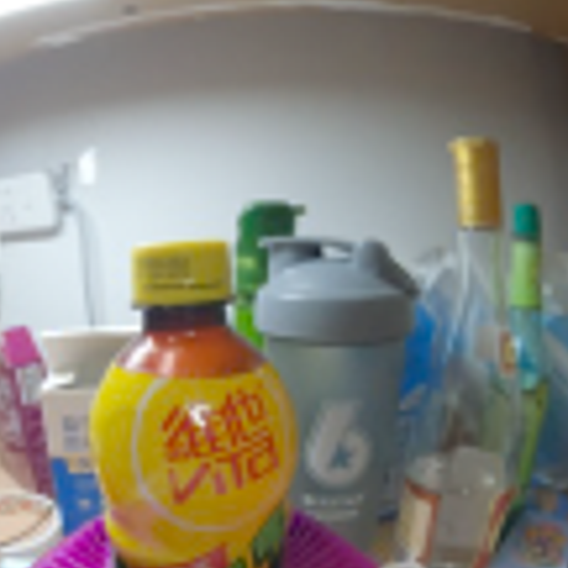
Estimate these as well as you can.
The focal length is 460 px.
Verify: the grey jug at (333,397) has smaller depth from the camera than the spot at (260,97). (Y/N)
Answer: Y.
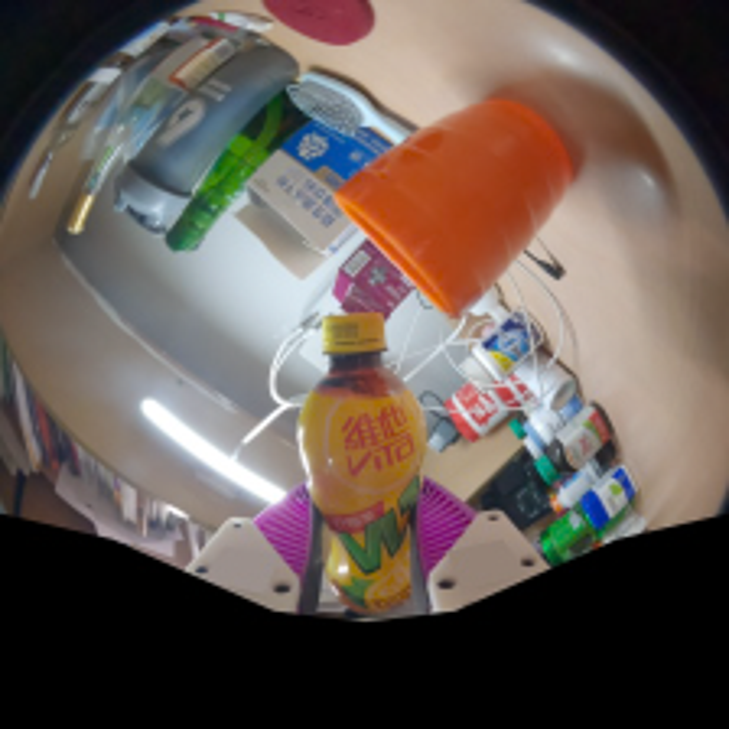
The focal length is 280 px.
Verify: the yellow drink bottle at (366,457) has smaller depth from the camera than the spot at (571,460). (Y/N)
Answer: Y.
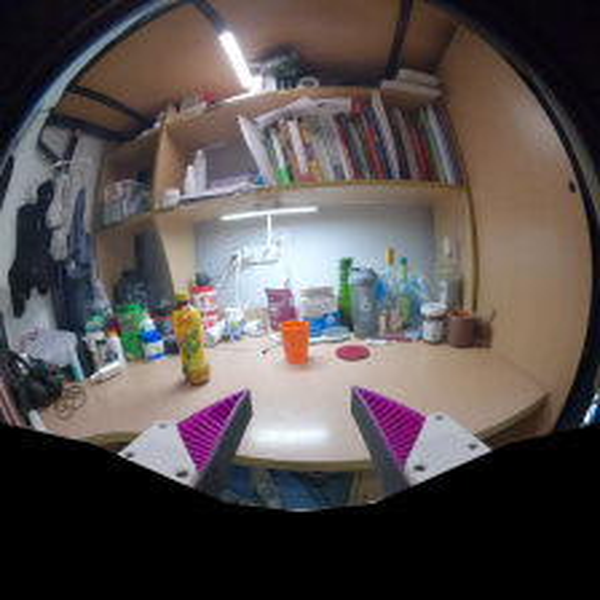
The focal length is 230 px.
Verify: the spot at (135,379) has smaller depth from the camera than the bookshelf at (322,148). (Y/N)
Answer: Y.
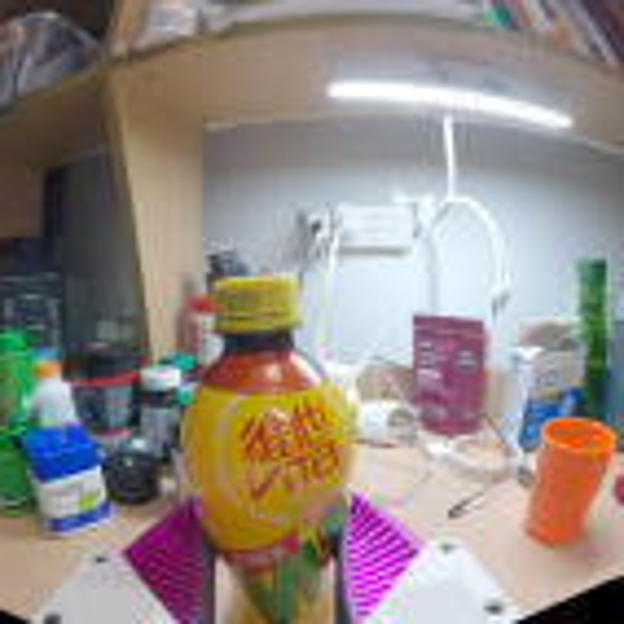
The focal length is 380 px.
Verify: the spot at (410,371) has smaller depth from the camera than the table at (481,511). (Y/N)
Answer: N.
